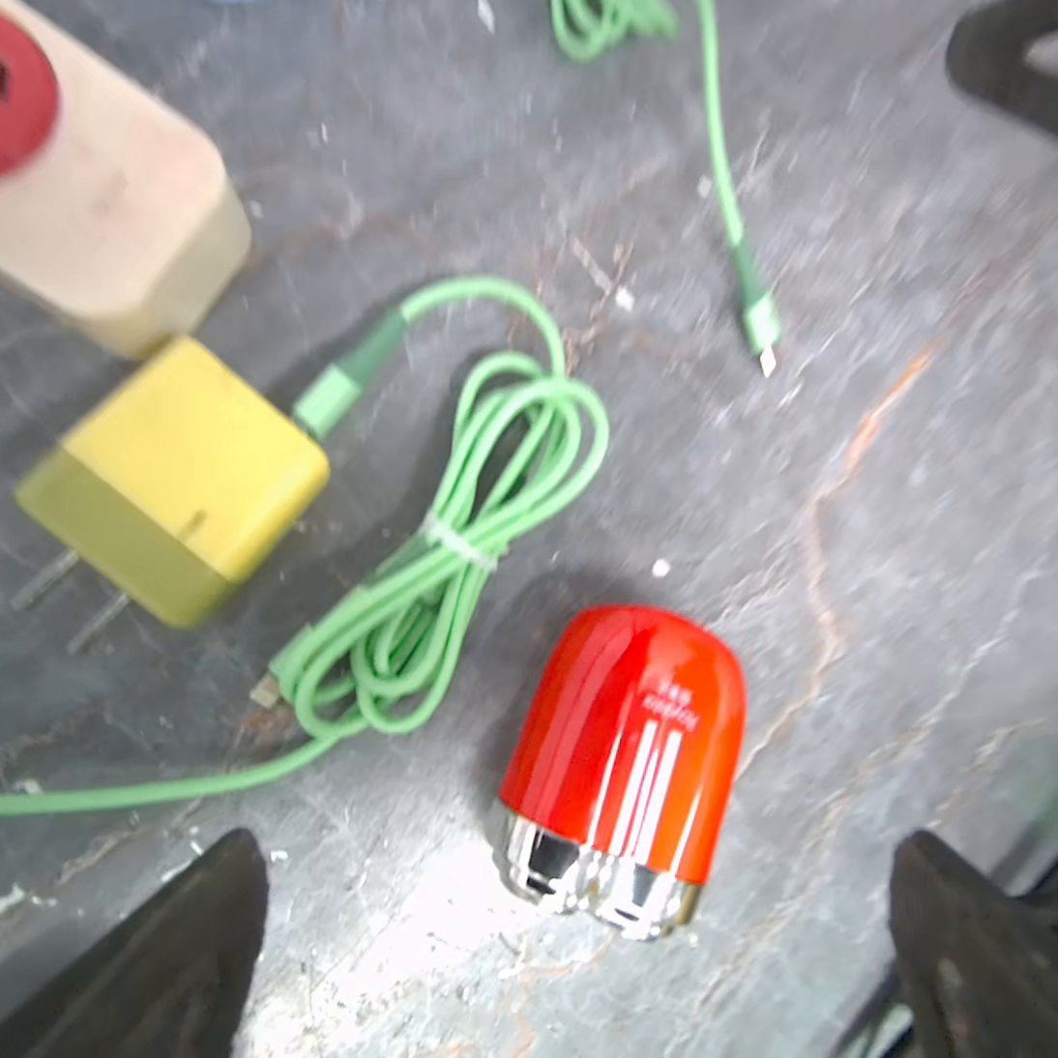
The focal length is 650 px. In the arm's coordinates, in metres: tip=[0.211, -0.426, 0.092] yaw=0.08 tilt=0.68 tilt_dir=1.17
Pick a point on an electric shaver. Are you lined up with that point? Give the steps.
Electric shaver: at (621, 761)
Going straight down, the gripper lands at: (471, 727)
Offset right in the picture ≈ 0.030 m
Offset up in the picture ≈ -0.002 m
Picture right, in the arm's axes = (cos(yaw), sin(yaw)) = (cos(0.08), sin(0.08)) = (0.997, 0.080)
Picture up, in the arm's axes = (-sin(yaw), cos(yaw)) = (-0.080, 0.997)
Move = offset right * picture right + offset up * picture up = 0.030 * (0.997, 0.080) + (-0.002) * (-0.080, 0.997) = (0.030, 0.000) m
Target = tip + move = (0.211, -0.426) + (0.030, 0.000) = (0.241, -0.426) m
Distance to move = sqrt(0.030^2 + 0.000^2) = 0.030 m
Lined up (within 0.02 m)? 0.030 >= 0.02, so no
